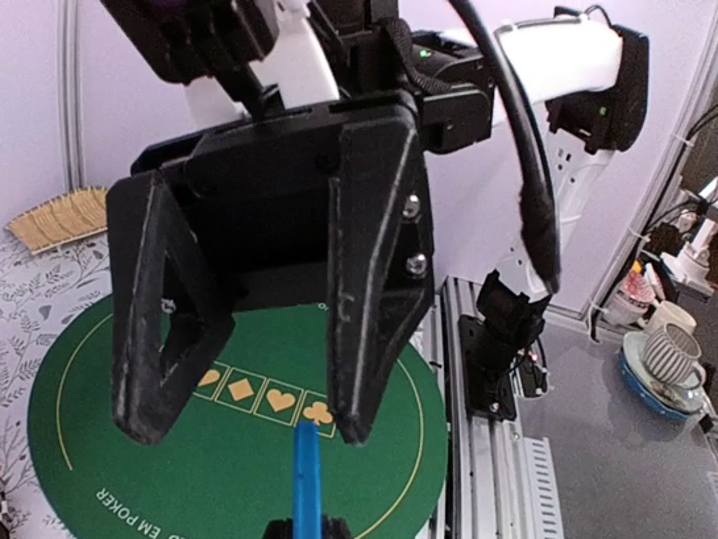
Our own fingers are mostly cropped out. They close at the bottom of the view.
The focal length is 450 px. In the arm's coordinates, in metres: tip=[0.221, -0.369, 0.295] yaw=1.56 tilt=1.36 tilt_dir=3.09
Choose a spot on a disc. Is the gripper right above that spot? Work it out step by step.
Disc: pixel (307, 508)
Going straight down, the gripper lands at: (307, 537)
Error right in the image ≈ -0.004 m
Error up in the image ≈ -0.004 m
Image right, in the arm's axes = (cos(yaw), sin(yaw)) = (cos(1.56), sin(1.56)) = (0.011, 1.000)
Image up, in the arm's axes = (-sin(yaw), cos(yaw)) = (-1.000, 0.011)
Move = error right × image right + error up × image up = -0.004 × (0.011, 1.000) + (-0.004) × (-1.000, 0.011) = (0.004, -0.004) m
Target = tip + move = (0.221, -0.369) + (0.004, -0.004) = (0.225, -0.373) m
Length of the move = √(0.004² + (-0.004)²) = 0.006 m
Lined up (within 0.02 m)? 0.006 < 0.02, so yes
